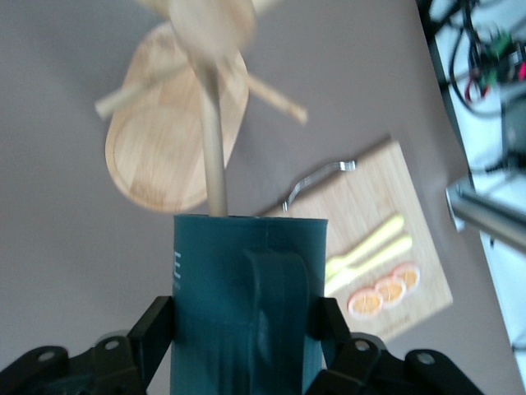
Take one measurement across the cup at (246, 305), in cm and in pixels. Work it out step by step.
Physical span ≈ 6.2 cm
Edge pixels: (175, 304), (318, 307)
Span in the image = √((318 − 175)² + (307 − 304)²) = 143 px
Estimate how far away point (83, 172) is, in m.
0.370
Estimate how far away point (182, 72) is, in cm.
34.6
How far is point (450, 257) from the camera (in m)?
0.543
